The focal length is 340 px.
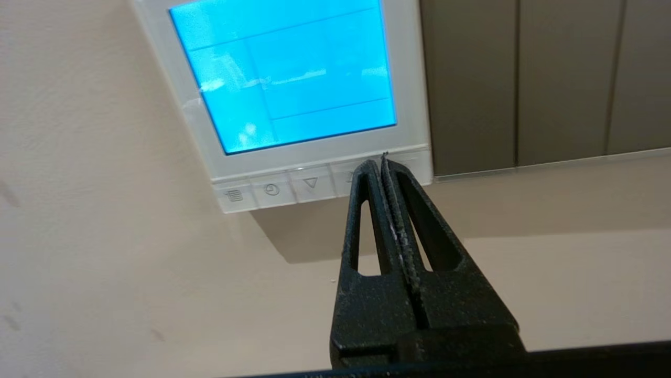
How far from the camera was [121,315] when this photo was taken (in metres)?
0.214

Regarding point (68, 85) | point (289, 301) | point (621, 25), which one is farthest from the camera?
point (289, 301)

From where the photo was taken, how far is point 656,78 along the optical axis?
4.28 inches

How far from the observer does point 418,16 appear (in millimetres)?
103

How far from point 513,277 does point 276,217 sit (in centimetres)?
12.6

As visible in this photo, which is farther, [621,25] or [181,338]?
[181,338]

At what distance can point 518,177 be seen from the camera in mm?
145

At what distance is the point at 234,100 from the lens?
4.71 inches

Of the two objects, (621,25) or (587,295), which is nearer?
(621,25)

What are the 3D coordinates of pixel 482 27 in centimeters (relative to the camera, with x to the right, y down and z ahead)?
(4.6, -5.2, 10.7)

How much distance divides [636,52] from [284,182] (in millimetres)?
127

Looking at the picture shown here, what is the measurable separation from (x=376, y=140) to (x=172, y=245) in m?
0.128

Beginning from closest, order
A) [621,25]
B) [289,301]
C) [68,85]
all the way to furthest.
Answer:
[621,25], [68,85], [289,301]

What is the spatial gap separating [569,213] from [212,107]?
0.160 m

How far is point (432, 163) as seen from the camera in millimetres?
128

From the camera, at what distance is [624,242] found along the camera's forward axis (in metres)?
0.159

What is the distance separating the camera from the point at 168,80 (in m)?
0.117

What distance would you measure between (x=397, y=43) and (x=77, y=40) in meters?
0.126

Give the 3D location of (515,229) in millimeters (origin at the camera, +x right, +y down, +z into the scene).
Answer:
(85, 19, 160)

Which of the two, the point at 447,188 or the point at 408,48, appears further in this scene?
the point at 447,188

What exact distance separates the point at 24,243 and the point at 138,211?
8.1cm

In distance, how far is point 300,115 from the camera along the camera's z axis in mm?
121

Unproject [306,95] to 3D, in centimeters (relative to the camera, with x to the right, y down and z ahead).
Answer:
(-1.1, -3.3, 11.8)
